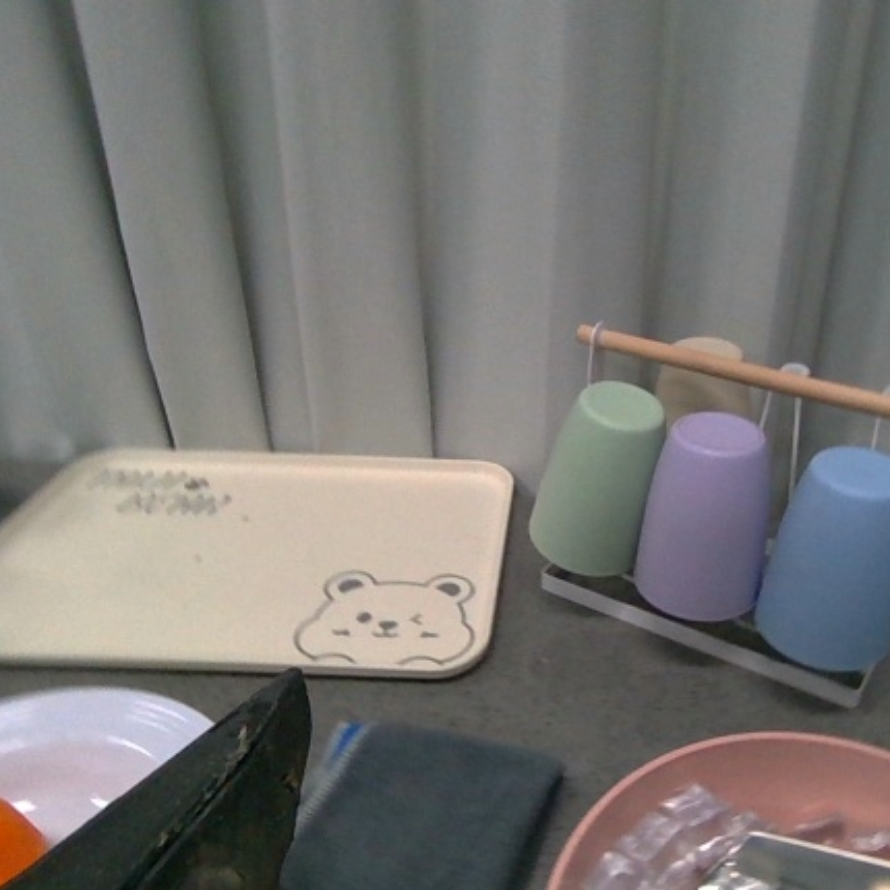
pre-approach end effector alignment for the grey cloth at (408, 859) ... left: 8.1 centimeters / down: 26.5 centimeters
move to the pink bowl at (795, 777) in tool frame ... right: 8.9 centimeters / down: 20.2 centimeters / forward: 16.7 centimeters
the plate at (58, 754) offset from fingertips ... left: 27.3 centimeters / down: 25.6 centimeters / forward: 22.8 centimeters
